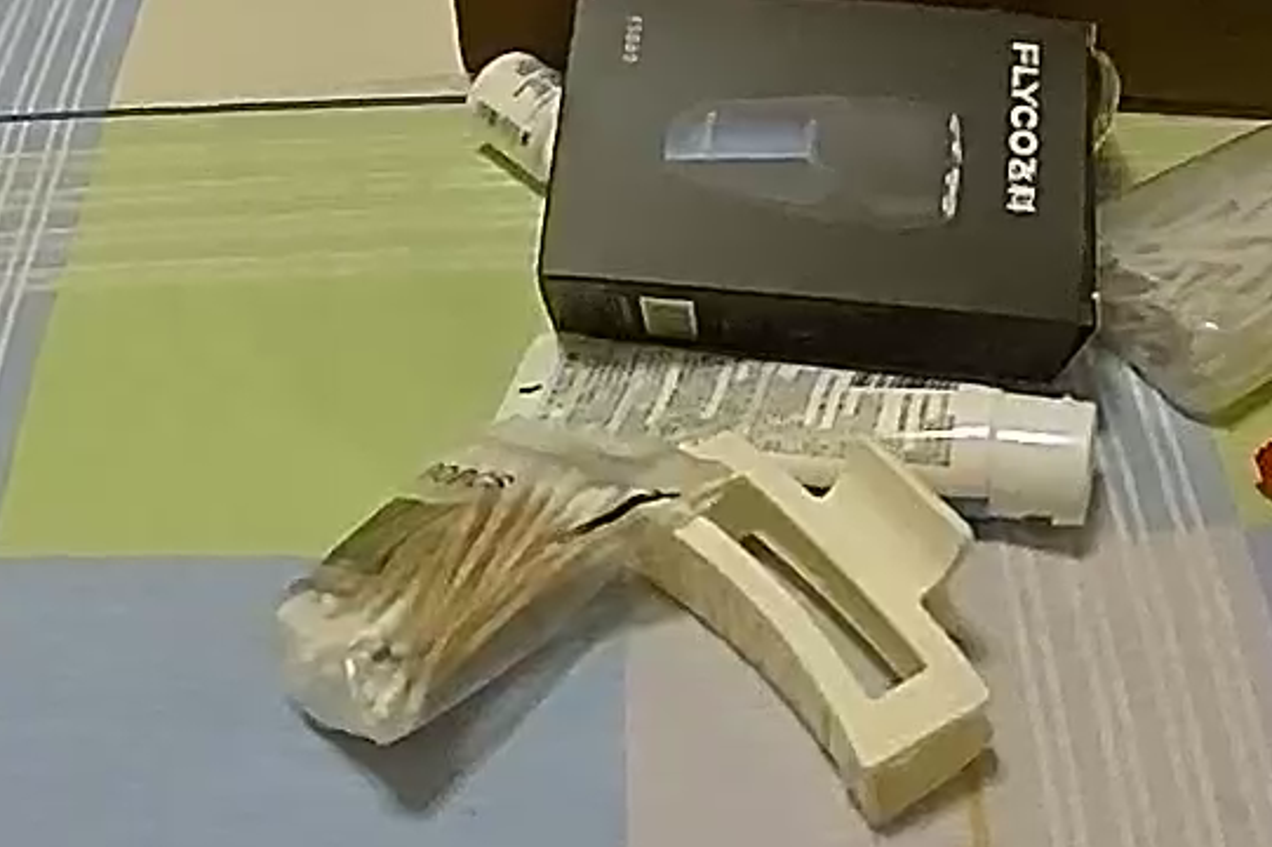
1. Measured horizontally, which side edge of the photo is a longer distance from the black FLYCO box located at (828, 179): left or right?
left
2. Were the photo printed and hung upside down on a wall, which of the cream plastic clip or the white tube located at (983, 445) would be seen nearer the ceiling?
the cream plastic clip
3. Would someone who claims the black FLYCO box located at (828, 179) lies left of the image centre be mistaken?
yes
4. If you spun the picture half a turn, which of the white tube or the cream plastic clip would sit lower in the frame?
the white tube
